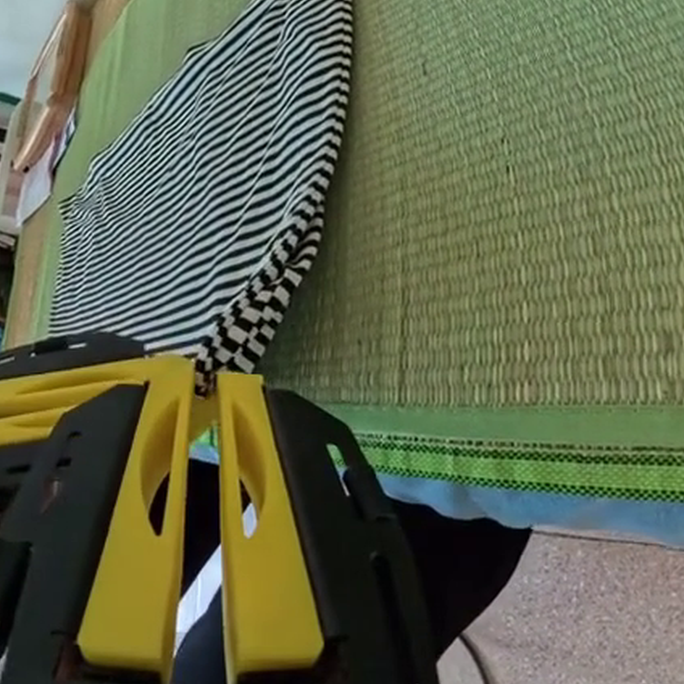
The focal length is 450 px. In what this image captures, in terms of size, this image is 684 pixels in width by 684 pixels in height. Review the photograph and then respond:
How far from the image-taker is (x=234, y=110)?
403 mm

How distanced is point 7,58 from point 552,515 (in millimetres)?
1768

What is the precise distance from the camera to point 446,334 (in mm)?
235

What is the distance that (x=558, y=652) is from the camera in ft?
2.18

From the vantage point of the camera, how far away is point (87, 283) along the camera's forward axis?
2.003ft

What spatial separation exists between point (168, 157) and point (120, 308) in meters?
0.20

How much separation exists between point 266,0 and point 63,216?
2.054 ft

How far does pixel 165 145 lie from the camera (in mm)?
503

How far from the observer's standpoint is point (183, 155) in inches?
17.95

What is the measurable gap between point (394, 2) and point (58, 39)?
1.10 metres

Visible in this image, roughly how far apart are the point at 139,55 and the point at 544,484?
82.2 centimetres

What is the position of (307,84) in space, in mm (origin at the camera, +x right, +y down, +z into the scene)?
(-16, -195, 320)

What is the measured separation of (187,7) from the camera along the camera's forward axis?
1.766 ft

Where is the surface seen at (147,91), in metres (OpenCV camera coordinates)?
(-0.269, -0.391, 0.591)

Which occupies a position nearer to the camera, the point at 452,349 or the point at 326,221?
the point at 452,349

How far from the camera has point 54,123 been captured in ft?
3.00

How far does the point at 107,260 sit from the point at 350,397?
0.48m

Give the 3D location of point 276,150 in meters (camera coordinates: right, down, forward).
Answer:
(-0.044, -0.149, 0.338)

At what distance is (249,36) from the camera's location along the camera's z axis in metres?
0.41

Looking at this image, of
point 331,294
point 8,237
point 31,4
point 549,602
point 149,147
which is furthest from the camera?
point 8,237

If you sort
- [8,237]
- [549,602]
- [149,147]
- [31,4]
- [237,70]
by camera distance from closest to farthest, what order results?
[237,70] < [149,147] < [549,602] < [31,4] < [8,237]

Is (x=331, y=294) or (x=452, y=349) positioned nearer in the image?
(x=452, y=349)

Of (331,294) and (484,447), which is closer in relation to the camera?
(484,447)
